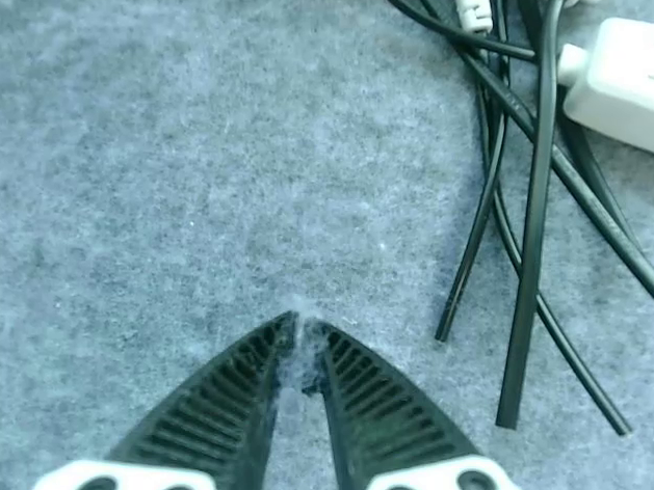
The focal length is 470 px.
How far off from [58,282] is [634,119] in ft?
0.598

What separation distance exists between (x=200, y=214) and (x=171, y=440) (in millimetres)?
83

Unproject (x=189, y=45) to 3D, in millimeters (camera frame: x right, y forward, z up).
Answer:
(-47, 162, 68)

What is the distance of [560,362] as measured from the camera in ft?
0.464

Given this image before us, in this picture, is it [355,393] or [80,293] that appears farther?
[80,293]

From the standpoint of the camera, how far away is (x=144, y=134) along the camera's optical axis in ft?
0.515

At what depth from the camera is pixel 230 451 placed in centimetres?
8.2

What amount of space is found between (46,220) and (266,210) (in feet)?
0.232

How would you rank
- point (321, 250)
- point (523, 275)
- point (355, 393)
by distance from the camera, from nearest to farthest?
point (355, 393) < point (523, 275) < point (321, 250)

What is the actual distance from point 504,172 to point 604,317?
5.4 cm

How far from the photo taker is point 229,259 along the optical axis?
14.9 cm

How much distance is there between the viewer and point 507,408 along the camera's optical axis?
0.404ft

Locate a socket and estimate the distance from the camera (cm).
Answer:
[618,82], 13.3 cm

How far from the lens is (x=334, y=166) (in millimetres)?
153

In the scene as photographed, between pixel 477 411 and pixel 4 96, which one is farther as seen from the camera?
pixel 4 96

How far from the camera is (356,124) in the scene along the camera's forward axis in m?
0.156

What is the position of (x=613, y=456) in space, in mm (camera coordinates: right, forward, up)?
(85, 136, -63)

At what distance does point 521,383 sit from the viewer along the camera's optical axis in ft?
0.406
